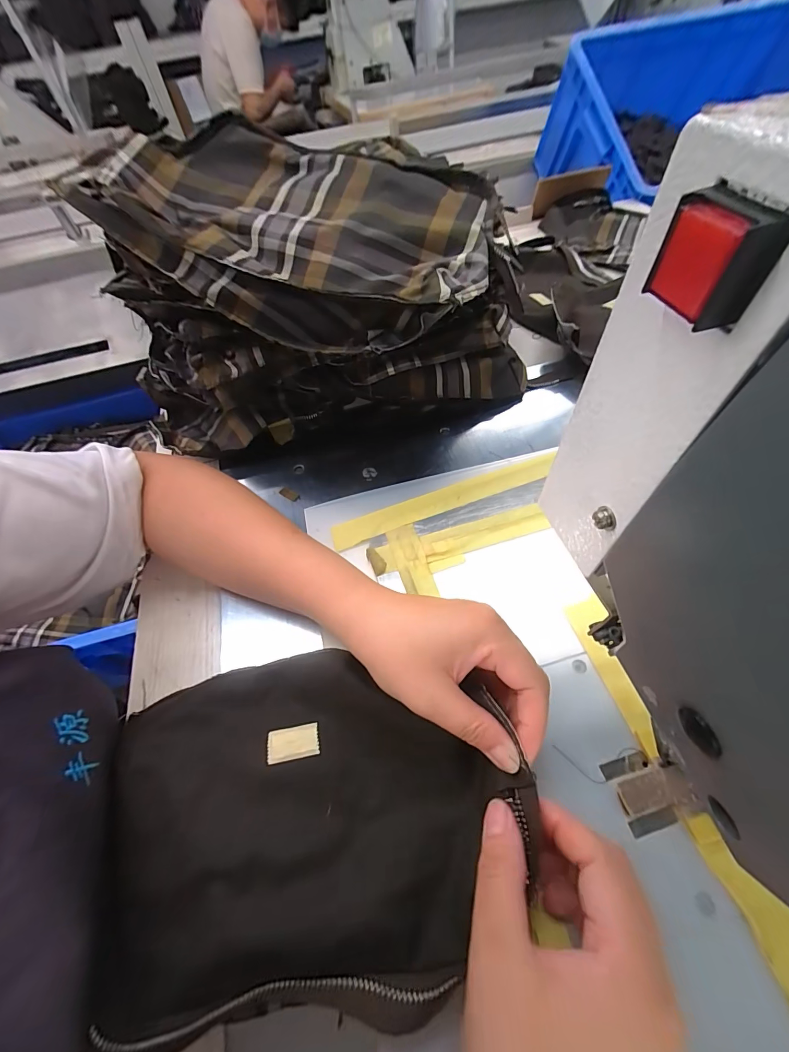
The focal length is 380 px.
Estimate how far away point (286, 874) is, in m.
0.186
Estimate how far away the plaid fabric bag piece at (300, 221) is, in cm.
28.2
